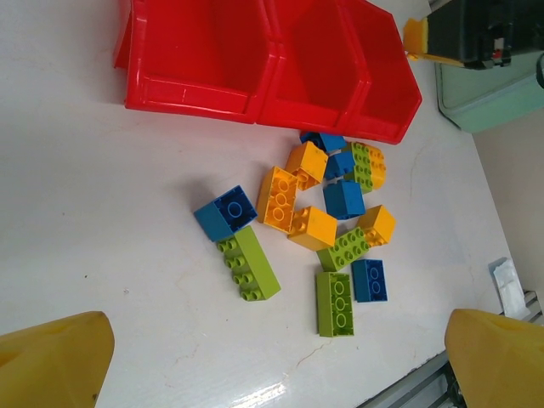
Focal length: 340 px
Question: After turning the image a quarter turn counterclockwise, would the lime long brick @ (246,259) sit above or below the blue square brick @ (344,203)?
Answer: below

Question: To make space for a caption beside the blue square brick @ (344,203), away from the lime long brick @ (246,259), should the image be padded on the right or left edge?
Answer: right

